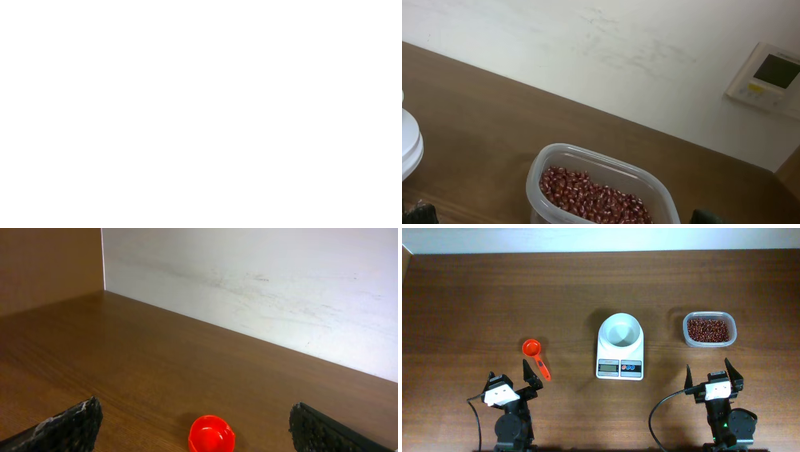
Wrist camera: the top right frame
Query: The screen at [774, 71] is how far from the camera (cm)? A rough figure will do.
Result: Around 54 cm
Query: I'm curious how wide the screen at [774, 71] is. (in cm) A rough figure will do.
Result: Around 5 cm
